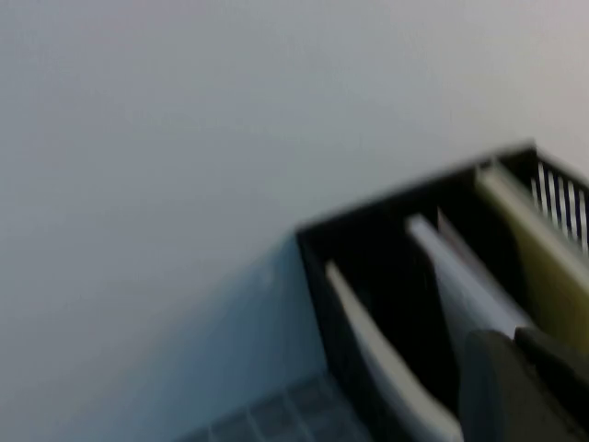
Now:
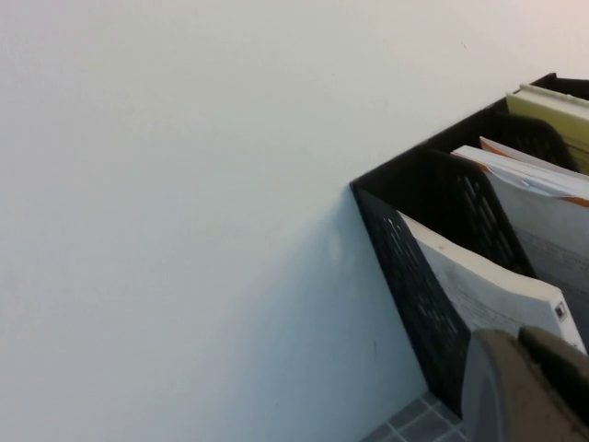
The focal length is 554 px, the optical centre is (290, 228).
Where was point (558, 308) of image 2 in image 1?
out of view
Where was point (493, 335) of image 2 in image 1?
on the gripper
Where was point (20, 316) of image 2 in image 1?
out of view
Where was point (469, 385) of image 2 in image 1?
on the gripper
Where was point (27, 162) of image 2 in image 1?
out of view
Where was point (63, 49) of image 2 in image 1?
out of view
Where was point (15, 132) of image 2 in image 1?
out of view
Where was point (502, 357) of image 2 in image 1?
on the gripper
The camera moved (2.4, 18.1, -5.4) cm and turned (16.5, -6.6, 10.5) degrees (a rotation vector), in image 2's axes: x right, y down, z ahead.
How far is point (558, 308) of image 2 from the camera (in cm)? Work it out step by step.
Same point in image 1: out of view, so can't triangulate
Depth ≈ 34.3 cm
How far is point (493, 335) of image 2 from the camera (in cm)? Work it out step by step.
Same point in image 1: it moves with the camera, so can't triangulate
Depth ≈ 10.6 cm
